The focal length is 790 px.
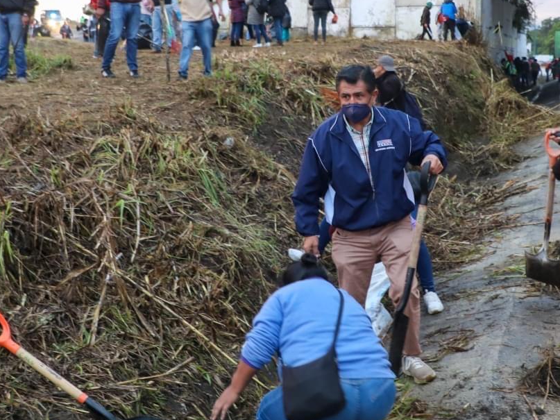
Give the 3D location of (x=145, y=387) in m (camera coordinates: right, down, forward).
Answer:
(-0.78, 1.03, 4.59)

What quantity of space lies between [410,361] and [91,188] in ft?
8.83

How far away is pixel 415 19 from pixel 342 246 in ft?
71.4

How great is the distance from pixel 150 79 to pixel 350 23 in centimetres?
1648

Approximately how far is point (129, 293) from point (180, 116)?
335cm

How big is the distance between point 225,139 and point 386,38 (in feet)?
61.1

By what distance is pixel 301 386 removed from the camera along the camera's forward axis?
332 cm

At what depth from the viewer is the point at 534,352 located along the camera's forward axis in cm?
500

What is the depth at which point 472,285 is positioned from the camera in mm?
6621

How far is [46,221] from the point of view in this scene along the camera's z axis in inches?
216

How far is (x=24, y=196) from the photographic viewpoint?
5.60 m

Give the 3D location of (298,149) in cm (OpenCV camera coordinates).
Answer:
(21, -68, 888)

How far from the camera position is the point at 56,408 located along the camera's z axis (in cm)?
421

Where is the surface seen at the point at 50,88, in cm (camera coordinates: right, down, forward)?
(-285, -151, 985)

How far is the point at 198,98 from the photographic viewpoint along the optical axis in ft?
29.3

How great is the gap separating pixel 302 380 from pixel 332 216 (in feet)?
5.35

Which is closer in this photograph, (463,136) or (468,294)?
(468,294)

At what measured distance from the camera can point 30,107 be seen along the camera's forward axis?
8059mm

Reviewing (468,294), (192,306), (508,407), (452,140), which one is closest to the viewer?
(508,407)

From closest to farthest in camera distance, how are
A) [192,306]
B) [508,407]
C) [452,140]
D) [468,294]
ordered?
1. [508,407]
2. [192,306]
3. [468,294]
4. [452,140]

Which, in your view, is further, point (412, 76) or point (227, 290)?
point (412, 76)

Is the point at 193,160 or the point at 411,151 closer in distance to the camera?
the point at 411,151

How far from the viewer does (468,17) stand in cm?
2354
